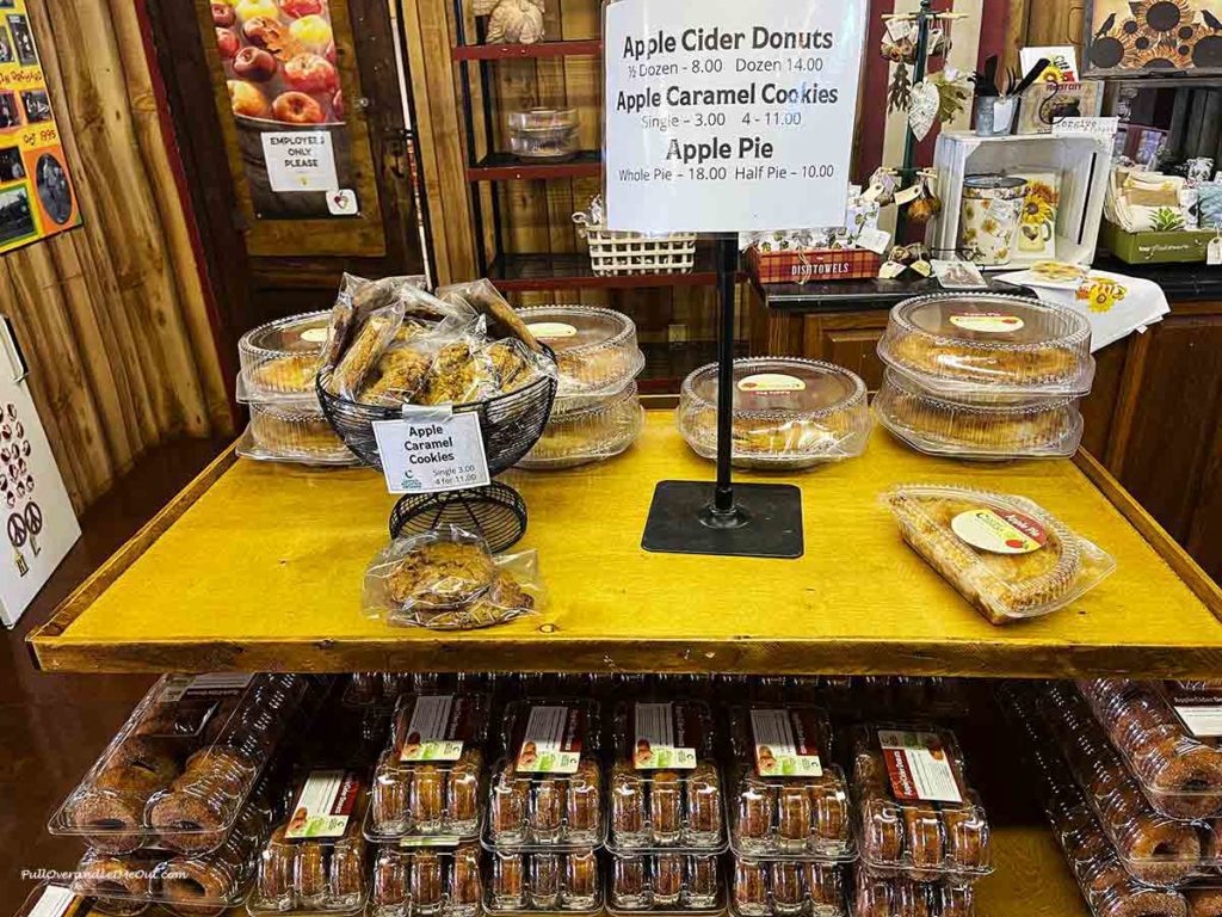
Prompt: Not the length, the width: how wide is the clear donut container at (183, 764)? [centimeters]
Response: 19.0 cm

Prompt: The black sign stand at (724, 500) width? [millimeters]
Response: 161 mm

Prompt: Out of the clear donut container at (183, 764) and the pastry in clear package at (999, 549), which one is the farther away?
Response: the clear donut container

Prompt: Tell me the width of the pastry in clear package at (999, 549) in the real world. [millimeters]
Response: 126 mm

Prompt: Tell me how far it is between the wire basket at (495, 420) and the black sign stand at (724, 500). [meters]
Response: 0.311 m

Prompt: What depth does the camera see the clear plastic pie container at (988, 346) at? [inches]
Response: 65.1 in

